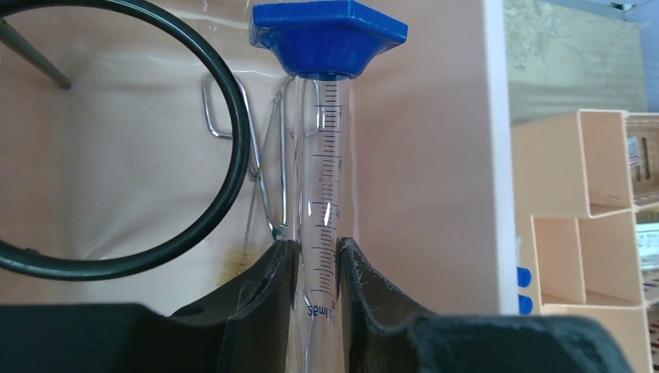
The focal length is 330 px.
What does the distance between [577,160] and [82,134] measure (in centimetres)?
33.6

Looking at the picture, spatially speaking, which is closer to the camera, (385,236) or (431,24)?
(431,24)

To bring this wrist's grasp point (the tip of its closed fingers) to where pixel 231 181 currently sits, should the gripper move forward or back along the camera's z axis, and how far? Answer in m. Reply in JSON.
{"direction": "back", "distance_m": 0.044}

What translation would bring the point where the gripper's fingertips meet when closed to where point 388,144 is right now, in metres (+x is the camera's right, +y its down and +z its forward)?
(0.038, -0.050, 0.038)

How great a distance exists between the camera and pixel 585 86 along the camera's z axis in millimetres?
408

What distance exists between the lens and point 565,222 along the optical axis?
29.2 centimetres

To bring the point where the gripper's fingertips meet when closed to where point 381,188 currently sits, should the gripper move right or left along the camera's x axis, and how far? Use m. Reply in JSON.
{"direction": "right", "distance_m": 0.035}

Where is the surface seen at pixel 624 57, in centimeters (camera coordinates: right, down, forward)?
(39.6, -18.0, 45.2)

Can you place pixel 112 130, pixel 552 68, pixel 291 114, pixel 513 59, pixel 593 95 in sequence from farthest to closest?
pixel 593 95 → pixel 552 68 → pixel 513 59 → pixel 291 114 → pixel 112 130

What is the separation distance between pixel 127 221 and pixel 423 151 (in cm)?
17.4

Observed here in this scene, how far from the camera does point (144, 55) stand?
0.203 m

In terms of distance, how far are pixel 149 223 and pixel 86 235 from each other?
0.032 meters

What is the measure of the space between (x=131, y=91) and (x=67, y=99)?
3.3cm

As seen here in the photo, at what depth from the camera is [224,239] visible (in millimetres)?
219

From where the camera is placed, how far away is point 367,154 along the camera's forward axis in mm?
206

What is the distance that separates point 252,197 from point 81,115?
10.9cm

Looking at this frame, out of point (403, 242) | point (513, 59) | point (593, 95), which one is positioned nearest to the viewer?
point (403, 242)

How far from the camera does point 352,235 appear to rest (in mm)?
218

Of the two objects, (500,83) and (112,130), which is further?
(112,130)

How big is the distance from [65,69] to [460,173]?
8.70 inches

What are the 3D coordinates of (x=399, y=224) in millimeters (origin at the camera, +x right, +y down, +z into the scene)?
(35, 18, 179)

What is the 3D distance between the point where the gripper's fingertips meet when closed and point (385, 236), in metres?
0.057

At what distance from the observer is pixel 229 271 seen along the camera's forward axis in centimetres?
21.0

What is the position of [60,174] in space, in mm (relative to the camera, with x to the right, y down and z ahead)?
(-154, -9, 186)

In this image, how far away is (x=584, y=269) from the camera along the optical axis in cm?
30.8

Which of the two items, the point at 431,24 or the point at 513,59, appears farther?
the point at 513,59

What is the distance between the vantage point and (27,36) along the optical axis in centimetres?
18.4
